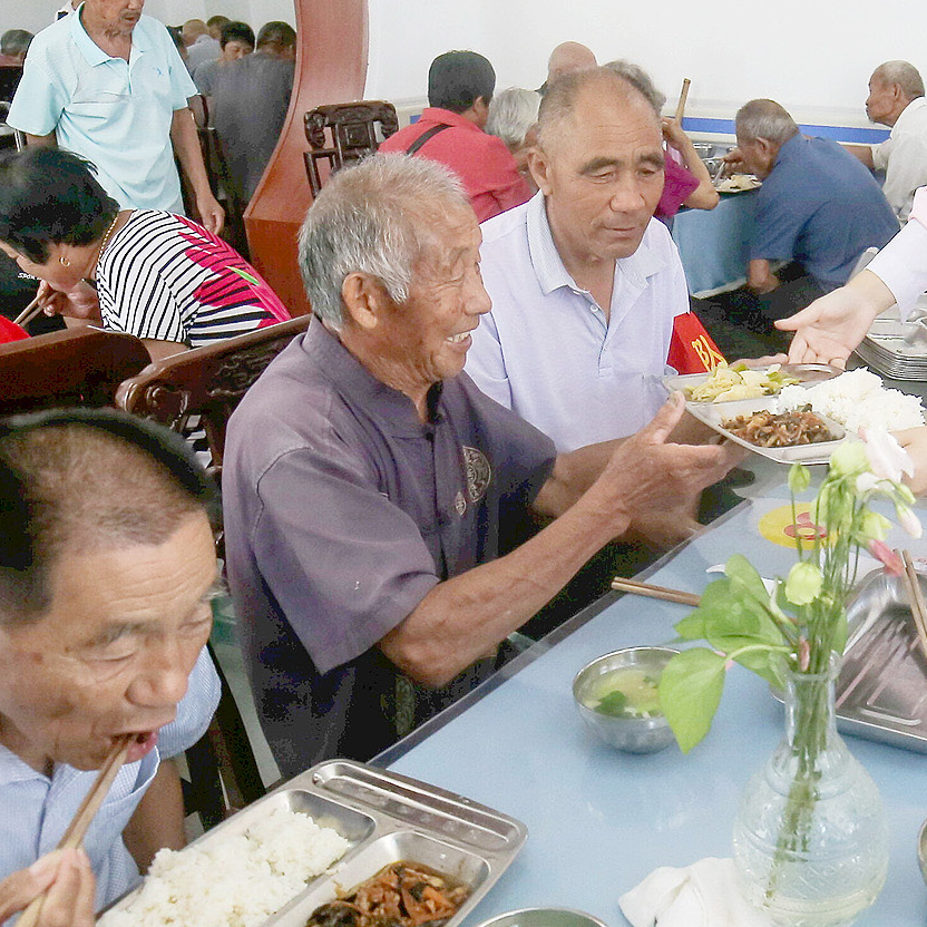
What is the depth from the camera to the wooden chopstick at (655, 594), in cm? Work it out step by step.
Edges: (611, 581), (700, 602)
Physical span across the view: about 14.1 cm
Span in pixels = sqrt((700 - 611)^2 + (602 - 581)^2) = 91 px
Focal length: about 1200 px
Depth = focal length * physical span / span in pixels = 1200 * 14.1 / 91 = 185.9 cm
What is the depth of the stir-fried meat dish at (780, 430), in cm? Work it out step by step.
Edges: (723, 428), (828, 428)
Physical span across the view: about 19.4 cm
Span in pixels = 828 - 723 = 105 px
Depth = focal length * physical span / span in pixels = 1200 * 19.4 / 105 = 221.7 cm
